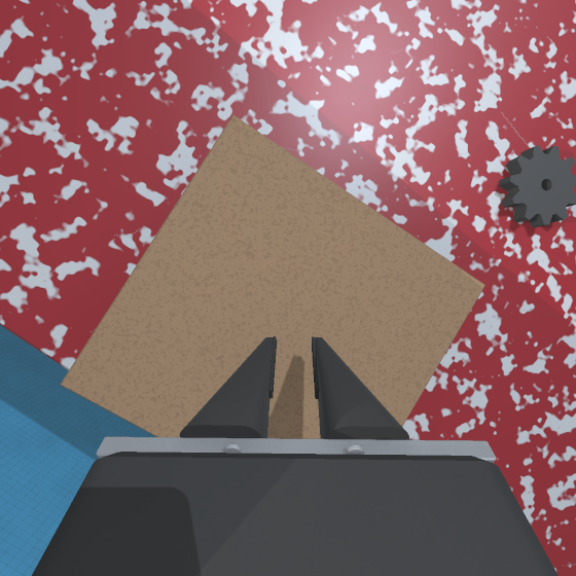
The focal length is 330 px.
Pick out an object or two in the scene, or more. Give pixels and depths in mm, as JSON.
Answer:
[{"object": "gear", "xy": [539, 186], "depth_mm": 197}, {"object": "box", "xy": [271, 279], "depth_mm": 165}]

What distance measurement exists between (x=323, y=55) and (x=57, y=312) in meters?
0.21

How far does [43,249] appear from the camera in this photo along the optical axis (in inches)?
6.88

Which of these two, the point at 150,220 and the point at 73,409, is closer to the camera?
the point at 150,220

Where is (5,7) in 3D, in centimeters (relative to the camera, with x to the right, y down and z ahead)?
(-14.7, -14.6, 17.0)

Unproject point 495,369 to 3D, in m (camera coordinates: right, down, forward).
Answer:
(0.131, 0.052, 0.206)

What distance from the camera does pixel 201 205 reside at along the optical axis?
0.16m

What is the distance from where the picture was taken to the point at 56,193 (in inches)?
6.89

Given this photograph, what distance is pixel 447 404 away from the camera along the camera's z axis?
0.20 m

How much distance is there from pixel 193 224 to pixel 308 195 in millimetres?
59

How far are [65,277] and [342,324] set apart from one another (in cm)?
15.0

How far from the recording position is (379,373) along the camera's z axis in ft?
0.57

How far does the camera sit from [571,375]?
21.2 cm

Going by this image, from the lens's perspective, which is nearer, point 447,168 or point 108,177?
point 108,177

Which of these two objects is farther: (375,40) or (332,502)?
(375,40)

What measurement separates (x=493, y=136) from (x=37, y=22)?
265 mm

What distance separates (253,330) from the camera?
0.17 meters

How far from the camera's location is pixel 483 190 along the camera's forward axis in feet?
0.67
